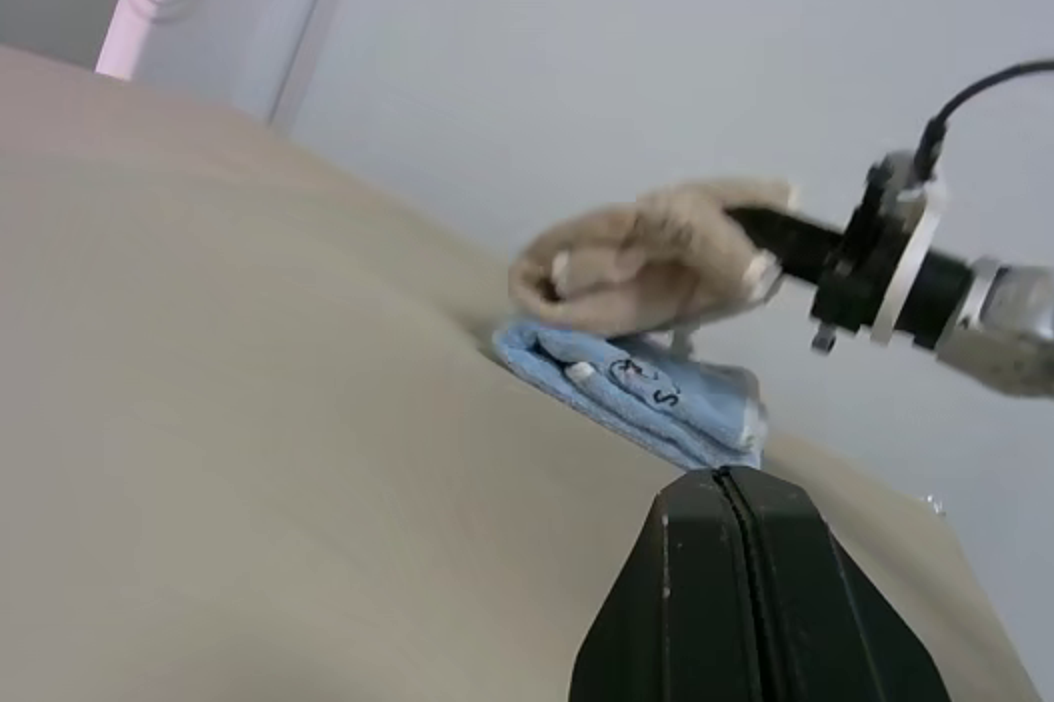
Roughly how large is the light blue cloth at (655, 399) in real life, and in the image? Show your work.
Physical size ≈ 15.5 cm
Edges: (495, 347), (765, 435)
Apparent size = √((765 − 495)² + (435 − 347)²) = 284 px
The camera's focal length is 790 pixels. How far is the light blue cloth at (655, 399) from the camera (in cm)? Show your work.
Depth = focal length × physical size ÷ apparent size = 790 × 15.5 ÷ 284 = 43.1 cm
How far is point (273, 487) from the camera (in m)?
0.22
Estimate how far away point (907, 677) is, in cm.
6.3
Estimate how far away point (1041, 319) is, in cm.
35.7
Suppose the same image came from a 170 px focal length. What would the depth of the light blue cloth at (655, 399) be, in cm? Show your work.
Depth = focal length × physical size ÷ apparent size = 170 × 15.5 ÷ 284 = 9.3 cm
